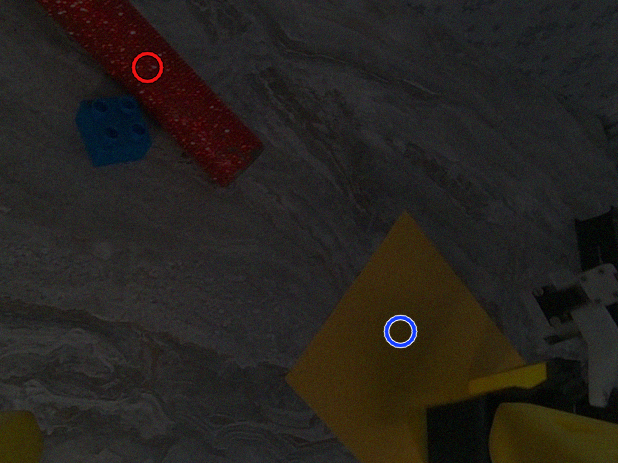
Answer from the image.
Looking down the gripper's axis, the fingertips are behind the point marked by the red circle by 8.2 in.
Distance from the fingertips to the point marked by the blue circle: 10.9 in.
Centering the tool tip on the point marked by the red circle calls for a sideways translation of 2.6 in to the left.
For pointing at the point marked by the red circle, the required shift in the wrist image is up.
